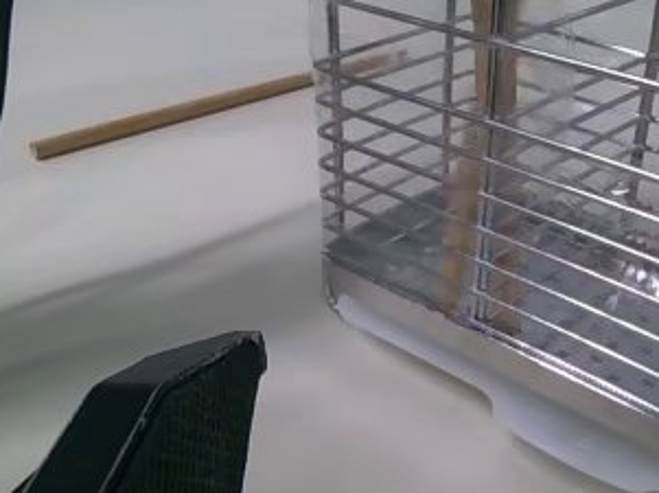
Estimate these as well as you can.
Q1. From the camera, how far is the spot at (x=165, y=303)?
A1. ~31.5 cm

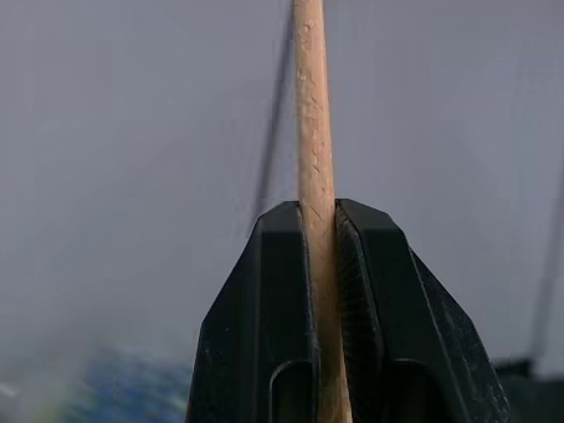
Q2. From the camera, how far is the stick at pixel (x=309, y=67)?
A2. ~10.0 cm

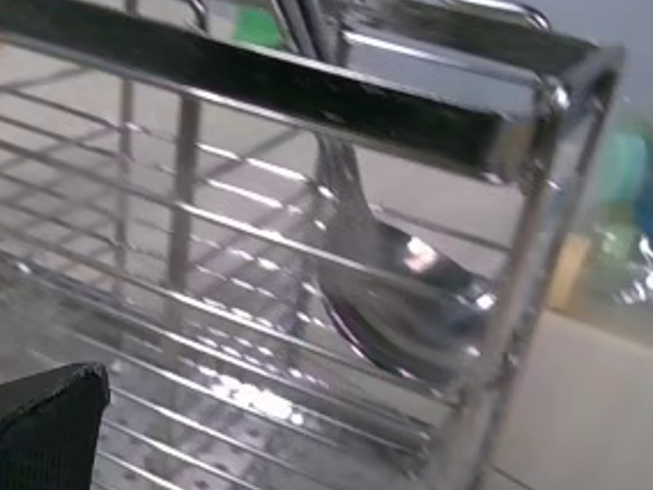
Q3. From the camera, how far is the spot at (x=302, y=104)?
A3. ~15.3 cm

